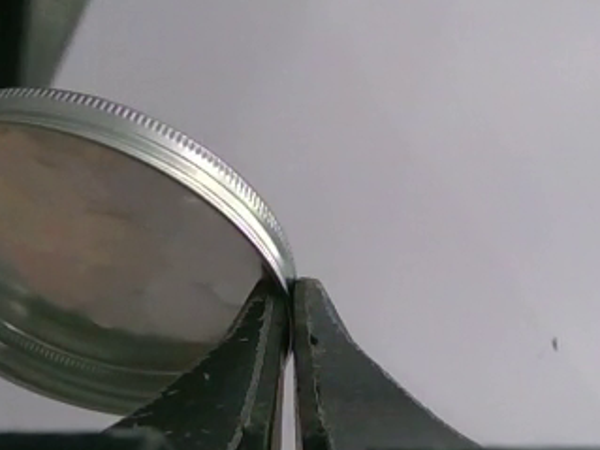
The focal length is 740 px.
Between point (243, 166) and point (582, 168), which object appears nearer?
point (243, 166)

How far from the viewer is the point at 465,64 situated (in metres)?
0.67

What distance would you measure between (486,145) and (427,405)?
0.24 meters

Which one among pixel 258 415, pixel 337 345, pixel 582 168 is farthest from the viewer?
pixel 582 168

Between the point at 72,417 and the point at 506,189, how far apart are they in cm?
42.2

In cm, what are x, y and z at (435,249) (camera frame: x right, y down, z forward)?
(12.0, 2.1, 65.2)

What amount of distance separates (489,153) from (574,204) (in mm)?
100

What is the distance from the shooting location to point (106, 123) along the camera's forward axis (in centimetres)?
12.2

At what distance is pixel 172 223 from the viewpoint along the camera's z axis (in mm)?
142

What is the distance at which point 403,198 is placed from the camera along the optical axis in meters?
0.65

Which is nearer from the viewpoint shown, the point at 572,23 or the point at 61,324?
the point at 61,324

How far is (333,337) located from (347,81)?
537 millimetres

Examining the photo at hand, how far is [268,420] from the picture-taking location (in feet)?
0.28

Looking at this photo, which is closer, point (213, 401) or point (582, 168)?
point (213, 401)

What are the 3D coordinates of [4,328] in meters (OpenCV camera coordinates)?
(-0.067, 0.023, 0.169)

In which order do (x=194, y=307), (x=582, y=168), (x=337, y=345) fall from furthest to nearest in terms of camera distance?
1. (x=582, y=168)
2. (x=194, y=307)
3. (x=337, y=345)

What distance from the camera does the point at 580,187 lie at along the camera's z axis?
694mm

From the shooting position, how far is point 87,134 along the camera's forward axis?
12.0cm

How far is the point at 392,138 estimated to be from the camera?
64.4 centimetres

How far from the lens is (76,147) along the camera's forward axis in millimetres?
132

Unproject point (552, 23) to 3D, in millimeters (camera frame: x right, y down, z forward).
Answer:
(241, -192, 692)

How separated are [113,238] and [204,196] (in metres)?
0.03

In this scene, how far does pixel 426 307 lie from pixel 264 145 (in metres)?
0.20
